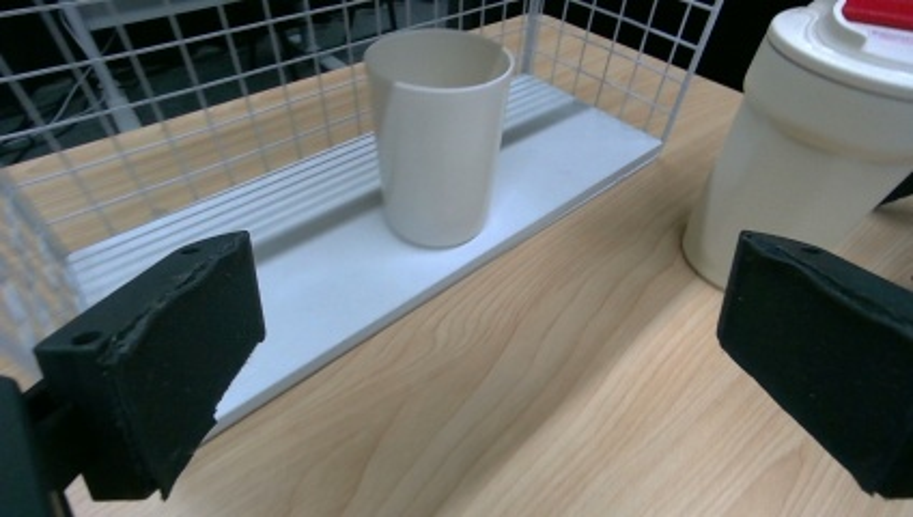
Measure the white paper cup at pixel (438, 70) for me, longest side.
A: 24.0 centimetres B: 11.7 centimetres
B
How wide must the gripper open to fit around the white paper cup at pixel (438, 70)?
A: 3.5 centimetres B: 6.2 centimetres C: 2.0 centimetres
B
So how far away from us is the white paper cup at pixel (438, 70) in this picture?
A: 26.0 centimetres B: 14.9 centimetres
A
